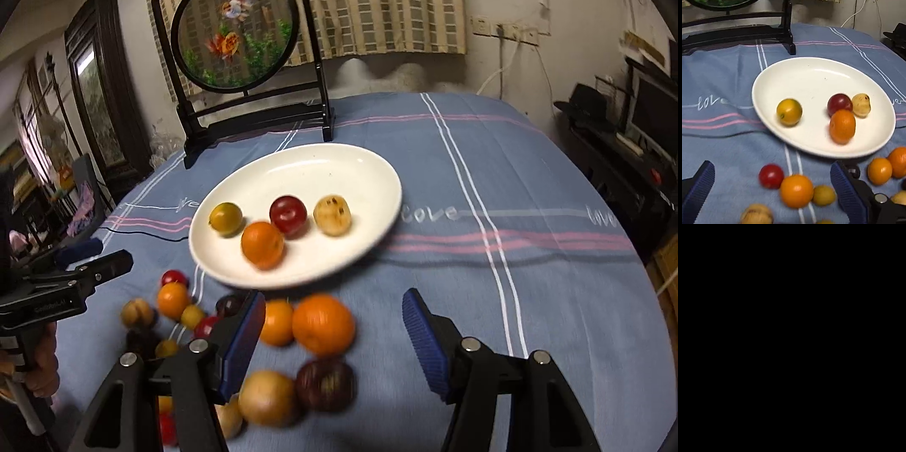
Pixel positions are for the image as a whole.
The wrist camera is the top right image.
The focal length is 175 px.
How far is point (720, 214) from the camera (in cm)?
17.1
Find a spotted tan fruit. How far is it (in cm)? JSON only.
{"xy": [862, 105], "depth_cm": 26.4}
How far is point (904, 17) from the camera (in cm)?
101.6
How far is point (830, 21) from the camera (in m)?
1.06
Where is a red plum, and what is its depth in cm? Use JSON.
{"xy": [839, 105], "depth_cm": 25.7}
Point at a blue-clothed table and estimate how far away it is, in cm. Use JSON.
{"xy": [687, 140], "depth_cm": 24.2}
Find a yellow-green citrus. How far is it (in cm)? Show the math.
Pixel: (789, 112)
Edge pixels: (788, 126), (790, 98)
Apparent size = √((790 - 788)² + (126 - 98)²) = 28 px
Real size ≈ 4.0 cm
Distance from the camera = focal length · real size / apparent size = 175 · 4.0 / 28 = 25.0 cm
